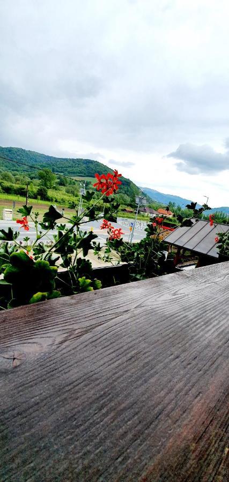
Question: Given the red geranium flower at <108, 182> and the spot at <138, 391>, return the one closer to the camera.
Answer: the spot at <138, 391>

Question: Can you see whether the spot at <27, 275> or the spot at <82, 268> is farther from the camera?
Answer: the spot at <82, 268>

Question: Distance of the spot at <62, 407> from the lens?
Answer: about 39.4 cm

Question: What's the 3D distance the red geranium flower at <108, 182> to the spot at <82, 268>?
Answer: about 26.6 cm

